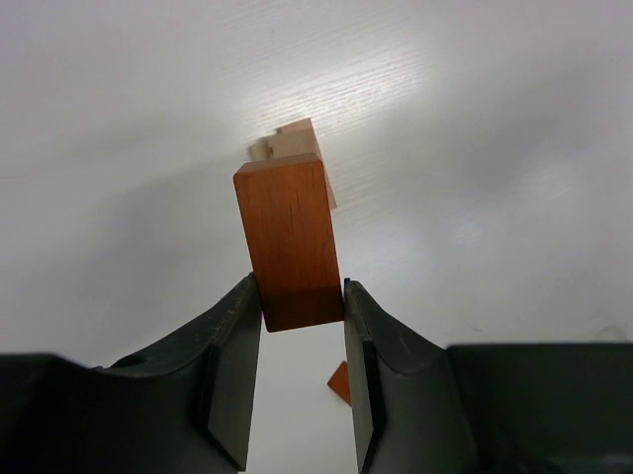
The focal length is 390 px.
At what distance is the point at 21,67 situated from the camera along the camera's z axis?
0.841ft

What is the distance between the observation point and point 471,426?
3.3 centimetres

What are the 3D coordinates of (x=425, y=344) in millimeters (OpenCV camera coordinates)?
(22, 22, 81)

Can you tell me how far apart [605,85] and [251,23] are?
33.1 cm

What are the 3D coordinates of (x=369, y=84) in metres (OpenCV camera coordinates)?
(0.040, -0.124, 0.312)

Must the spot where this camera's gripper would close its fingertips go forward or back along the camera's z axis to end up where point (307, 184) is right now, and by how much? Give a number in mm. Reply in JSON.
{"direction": "back", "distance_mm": 21}

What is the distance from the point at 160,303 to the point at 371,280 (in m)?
0.18

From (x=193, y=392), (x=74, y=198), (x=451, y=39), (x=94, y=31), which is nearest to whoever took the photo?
(x=193, y=392)

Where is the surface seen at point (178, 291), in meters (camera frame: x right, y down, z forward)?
(-0.116, 0.045, 0.317)

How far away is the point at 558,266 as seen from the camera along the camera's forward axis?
0.40 metres

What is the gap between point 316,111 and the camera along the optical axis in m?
0.31

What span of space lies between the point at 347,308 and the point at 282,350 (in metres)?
0.24

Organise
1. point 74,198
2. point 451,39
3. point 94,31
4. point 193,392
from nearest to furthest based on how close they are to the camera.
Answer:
point 193,392, point 94,31, point 74,198, point 451,39

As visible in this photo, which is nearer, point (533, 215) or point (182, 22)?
point (182, 22)

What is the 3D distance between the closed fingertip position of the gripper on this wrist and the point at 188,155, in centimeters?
19.0

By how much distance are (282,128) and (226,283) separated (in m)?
0.14

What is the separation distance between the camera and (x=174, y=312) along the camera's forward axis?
0.32 meters

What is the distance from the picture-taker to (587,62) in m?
0.35

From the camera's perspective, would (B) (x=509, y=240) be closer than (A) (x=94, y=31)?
No

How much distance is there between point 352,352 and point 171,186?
0.778ft

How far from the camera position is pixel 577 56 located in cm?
34.9

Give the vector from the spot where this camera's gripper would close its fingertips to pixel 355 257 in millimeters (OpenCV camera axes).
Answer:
(38, -1, 198)

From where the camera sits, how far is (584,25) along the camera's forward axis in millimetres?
343

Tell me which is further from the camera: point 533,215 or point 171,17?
point 533,215

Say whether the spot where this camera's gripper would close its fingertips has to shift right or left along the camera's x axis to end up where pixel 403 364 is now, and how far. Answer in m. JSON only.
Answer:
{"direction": "right", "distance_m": 0.021}

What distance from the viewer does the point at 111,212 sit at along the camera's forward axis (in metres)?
0.29

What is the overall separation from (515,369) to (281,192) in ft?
0.34
